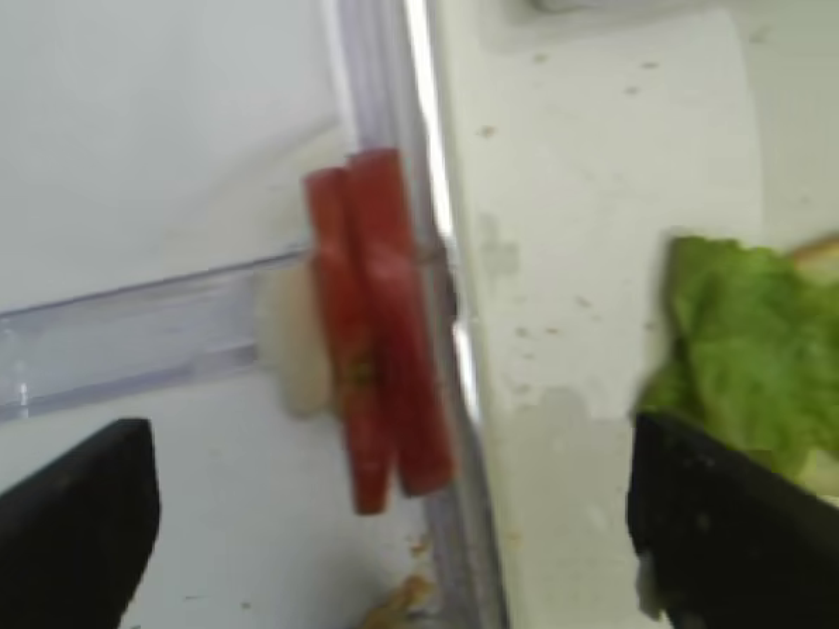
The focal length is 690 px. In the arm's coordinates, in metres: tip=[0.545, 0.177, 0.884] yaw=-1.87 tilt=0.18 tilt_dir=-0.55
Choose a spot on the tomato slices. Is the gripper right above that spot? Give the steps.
Tomato slices: pixel (376, 380)
Spot straight below the gripper: (384, 386)
Error right in the image ≈ -0.001 m
Error up in the image ≈ 0.000 m
Image right, in the arm's axes = (cos(yaw), sin(yaw)) = (cos(-1.87), sin(-1.87)) = (-0.295, -0.956)
Image up, in the arm's axes = (-sin(yaw), cos(yaw)) = (0.956, -0.295)
Move = error right × image right + error up × image up = -0.001 × (-0.295, -0.956) + 0.000 × (0.956, -0.295) = (0.000, 0.001) m
Goal = tip + move = (0.545, 0.177) + (0.000, 0.001) = (0.545, 0.178) m
Length of the move = √(0.000² + 0.001²) = 0.001 m
Lined up (within 0.02 m)? 0.001 < 0.02, so yes
